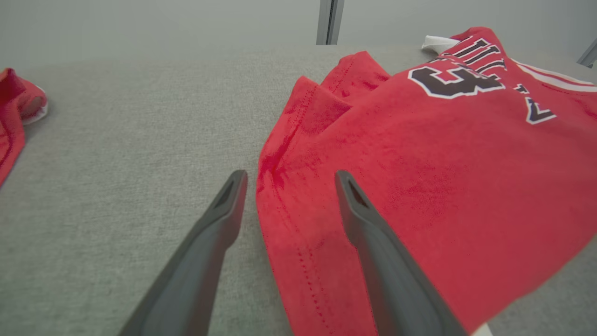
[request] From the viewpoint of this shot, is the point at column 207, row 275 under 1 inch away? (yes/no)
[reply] No
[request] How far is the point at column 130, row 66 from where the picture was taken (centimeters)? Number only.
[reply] 26.8
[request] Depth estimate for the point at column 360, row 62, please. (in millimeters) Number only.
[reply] 214
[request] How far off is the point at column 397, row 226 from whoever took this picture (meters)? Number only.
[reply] 0.118
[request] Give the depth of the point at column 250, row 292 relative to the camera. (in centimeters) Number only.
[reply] 10.8
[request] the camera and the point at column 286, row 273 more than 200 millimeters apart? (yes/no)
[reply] No
